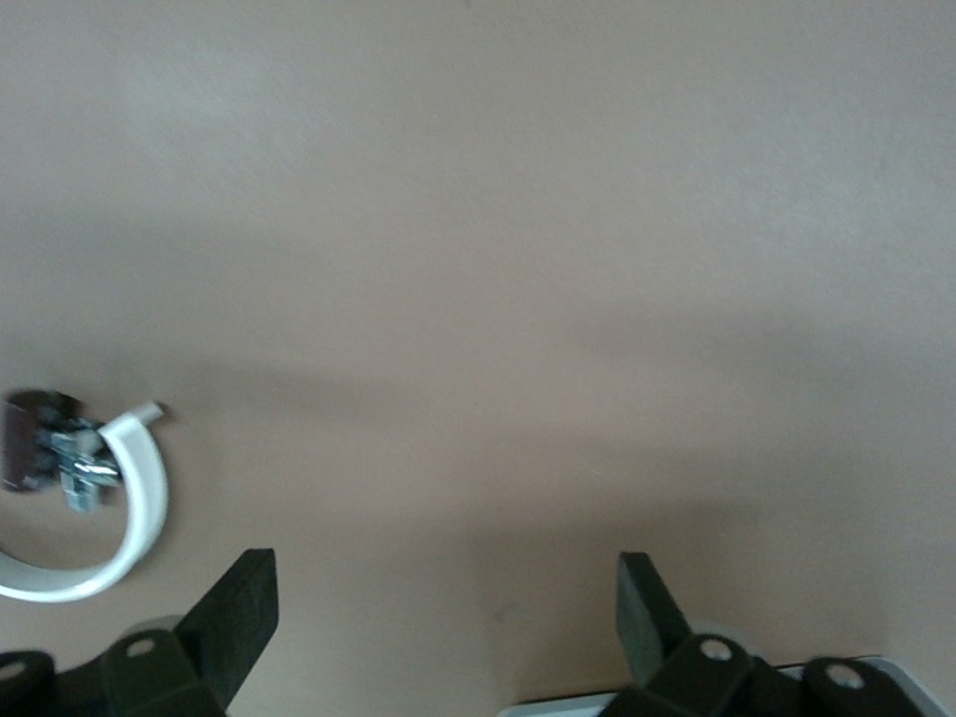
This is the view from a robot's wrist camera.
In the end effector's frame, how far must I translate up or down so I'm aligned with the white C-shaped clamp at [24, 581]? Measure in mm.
down: 105
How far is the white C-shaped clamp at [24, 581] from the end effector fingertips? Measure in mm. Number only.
388
